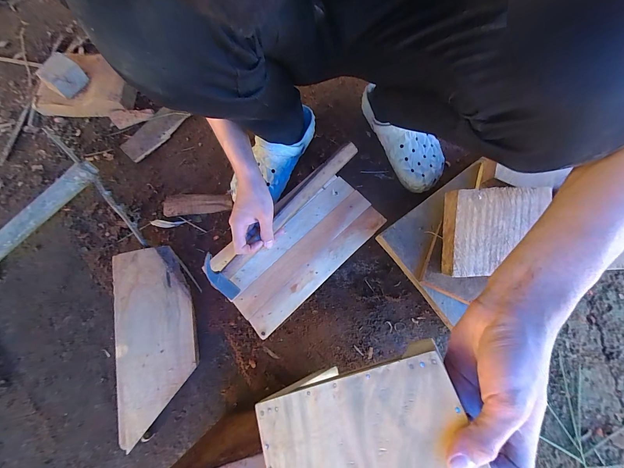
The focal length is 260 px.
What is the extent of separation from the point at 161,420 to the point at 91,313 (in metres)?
0.26

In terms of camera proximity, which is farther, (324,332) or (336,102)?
(336,102)

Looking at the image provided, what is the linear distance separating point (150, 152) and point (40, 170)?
26.2 cm

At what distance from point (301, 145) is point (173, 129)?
34.1 centimetres

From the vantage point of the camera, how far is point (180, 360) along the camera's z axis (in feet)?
1.62

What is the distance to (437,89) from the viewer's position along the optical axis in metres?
0.31

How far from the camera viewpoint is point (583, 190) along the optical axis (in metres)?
0.23

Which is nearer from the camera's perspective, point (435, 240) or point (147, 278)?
point (435, 240)

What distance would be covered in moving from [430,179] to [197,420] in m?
0.67

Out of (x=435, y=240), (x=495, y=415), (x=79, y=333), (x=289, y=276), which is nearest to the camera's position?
(x=495, y=415)

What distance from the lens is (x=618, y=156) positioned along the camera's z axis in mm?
217

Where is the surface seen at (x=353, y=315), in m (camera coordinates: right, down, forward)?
(0.085, 0.168, 0.544)

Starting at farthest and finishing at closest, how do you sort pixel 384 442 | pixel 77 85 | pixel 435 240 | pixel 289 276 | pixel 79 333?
pixel 77 85, pixel 79 333, pixel 289 276, pixel 435 240, pixel 384 442

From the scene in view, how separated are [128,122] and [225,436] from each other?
0.71 m

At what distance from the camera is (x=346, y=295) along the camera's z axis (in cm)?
55.6

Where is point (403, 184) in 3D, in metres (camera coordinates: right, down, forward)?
(0.211, -0.115, 0.612)

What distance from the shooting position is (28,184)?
62.9cm

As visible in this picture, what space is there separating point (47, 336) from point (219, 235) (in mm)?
398

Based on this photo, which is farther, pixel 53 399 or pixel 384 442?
pixel 53 399

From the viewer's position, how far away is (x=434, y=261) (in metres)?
0.43

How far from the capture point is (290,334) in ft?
1.74

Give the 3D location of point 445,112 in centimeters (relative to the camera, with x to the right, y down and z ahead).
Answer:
(15.5, -14.1, 30.7)

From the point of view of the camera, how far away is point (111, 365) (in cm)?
53.4
